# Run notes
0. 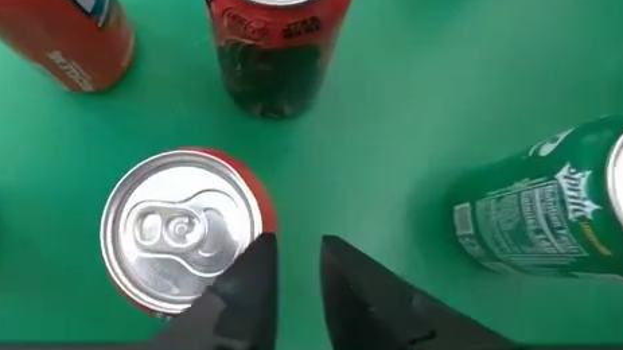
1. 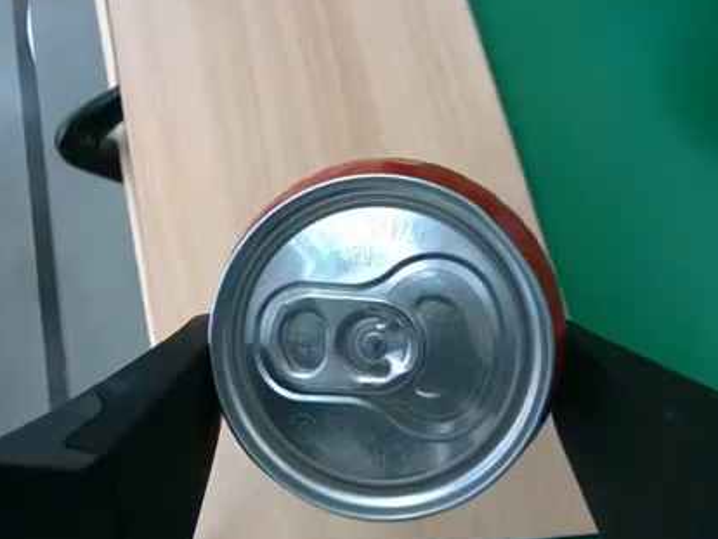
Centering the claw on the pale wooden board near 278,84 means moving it 0.039 m left and 0.035 m up.
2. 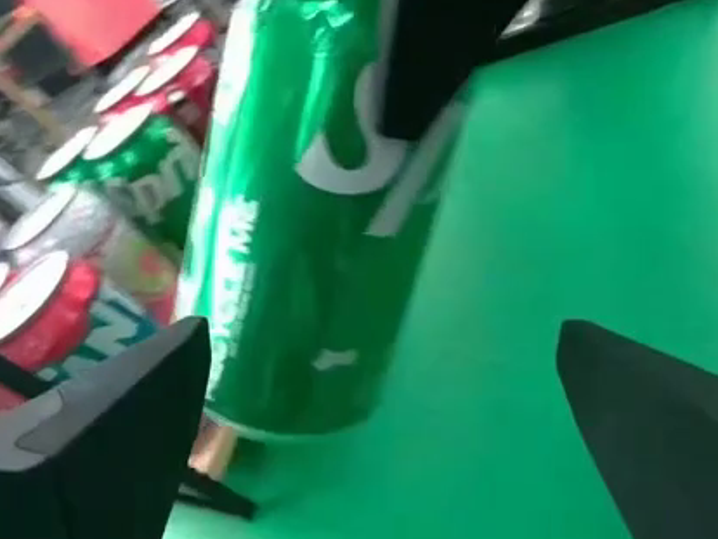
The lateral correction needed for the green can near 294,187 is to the left.
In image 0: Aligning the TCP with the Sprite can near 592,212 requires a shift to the right.
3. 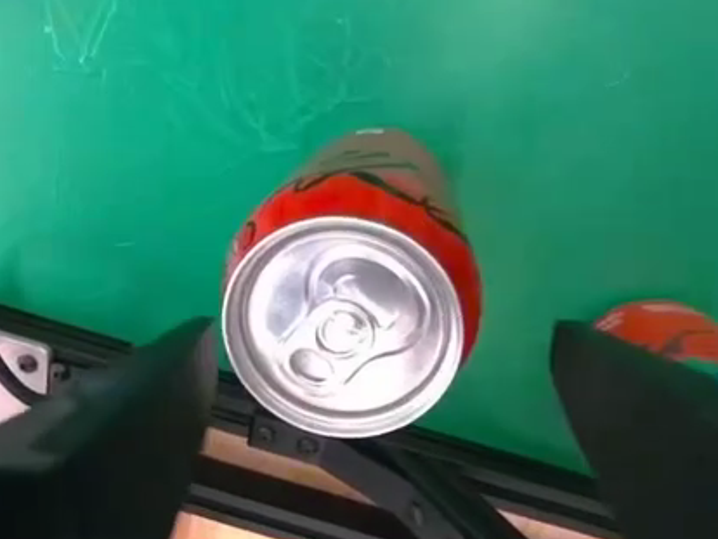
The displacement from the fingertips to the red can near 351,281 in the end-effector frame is 0.007 m left, 0.011 m up and 0.005 m forward.
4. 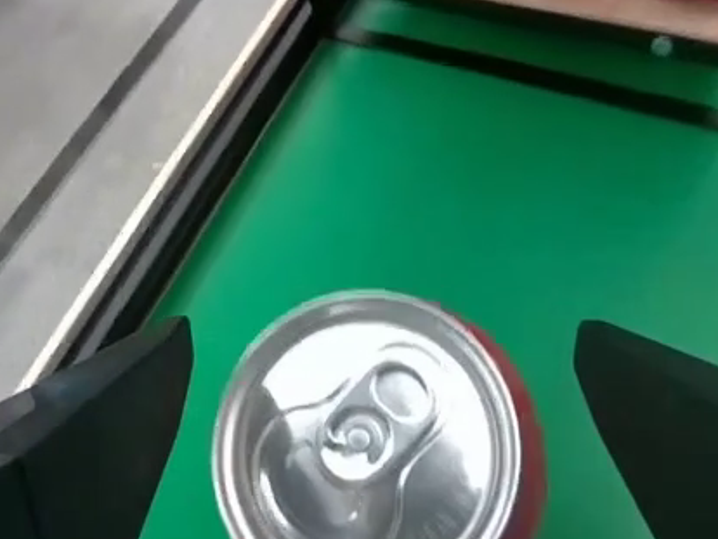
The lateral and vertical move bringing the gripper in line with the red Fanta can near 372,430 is 0.002 m left and 0.028 m down.
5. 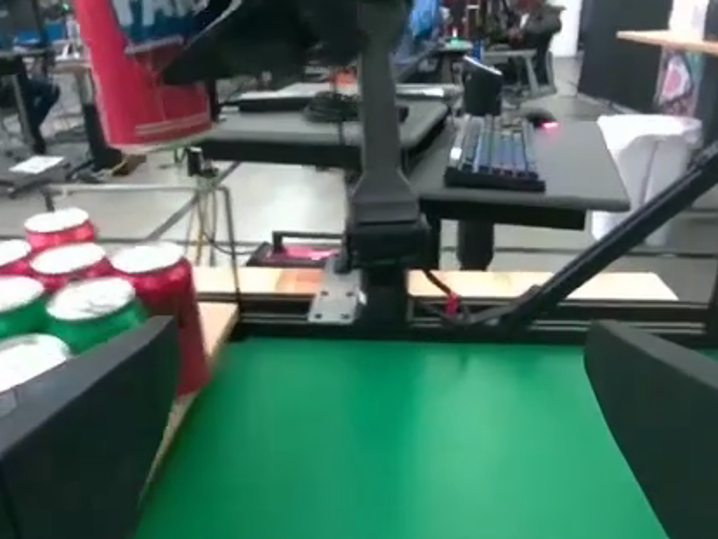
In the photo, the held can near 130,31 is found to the left of the gripper.
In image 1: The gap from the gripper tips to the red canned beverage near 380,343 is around 0.023 m.
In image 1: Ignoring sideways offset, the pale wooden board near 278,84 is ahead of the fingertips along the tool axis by 0.197 m.
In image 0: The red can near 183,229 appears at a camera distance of 0.146 m.
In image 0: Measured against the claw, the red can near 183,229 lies left.
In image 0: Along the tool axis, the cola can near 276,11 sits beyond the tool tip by 0.083 m.
